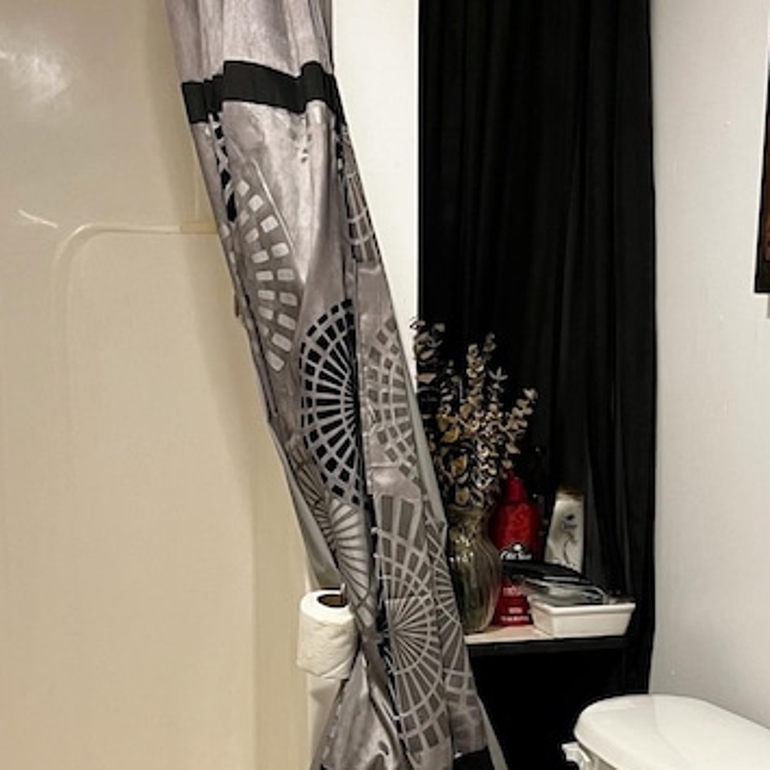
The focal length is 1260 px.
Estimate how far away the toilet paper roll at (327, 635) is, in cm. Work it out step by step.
Opposite edges: (327, 590), (327, 680)
Actual span ≈ 13.6 cm
Span in pixels = 680 − 590 = 90 px
Distance = focal length × actual span ÷ span in pixels = 1260 × 13.6 ÷ 90 = 190.4 cm
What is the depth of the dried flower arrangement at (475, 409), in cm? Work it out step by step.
Opposite edges: (438, 324), (481, 516)
Actual span ≈ 32.4 cm
Span in pixels = √((481 − 438)² + (516 − 324)²) = 197 px
Distance = focal length × actual span ÷ span in pixels = 1260 × 32.4 ÷ 197 = 207.2 cm
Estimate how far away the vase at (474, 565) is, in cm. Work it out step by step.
Opposite edges: (466, 514), (489, 627)
Actual span ≈ 18.9 cm
Span in pixels = √((489 − 466)² + (627 − 514)²) = 115 px
Distance = focal length × actual span ÷ span in pixels = 1260 × 18.9 ÷ 115 = 207.1 cm
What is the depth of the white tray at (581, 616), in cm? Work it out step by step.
Opposite edges: (531, 619), (631, 620)
Actual span ≈ 16.5 cm
Span in pixels = √((631 − 531)² + (620 − 619)²) = 100 px
Distance = focal length × actual span ÷ span in pixels = 1260 × 16.5 ÷ 100 = 207.9 cm
